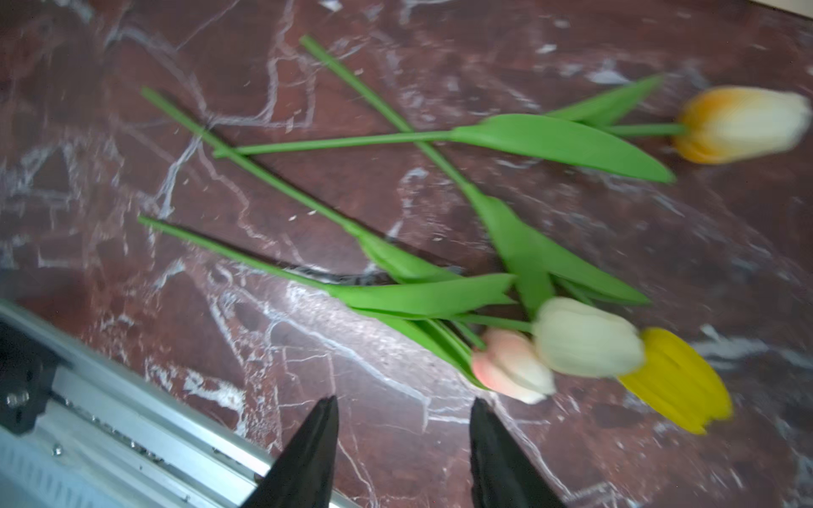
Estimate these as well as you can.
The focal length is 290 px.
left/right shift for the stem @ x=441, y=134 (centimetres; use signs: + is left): -2.6
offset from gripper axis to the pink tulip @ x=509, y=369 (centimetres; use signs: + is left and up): (-5.8, -3.4)
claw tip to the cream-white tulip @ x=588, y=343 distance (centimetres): 10.2
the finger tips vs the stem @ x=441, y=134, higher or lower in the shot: lower
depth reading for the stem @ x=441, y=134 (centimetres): 18.4
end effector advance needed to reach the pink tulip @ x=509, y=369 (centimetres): 4.8
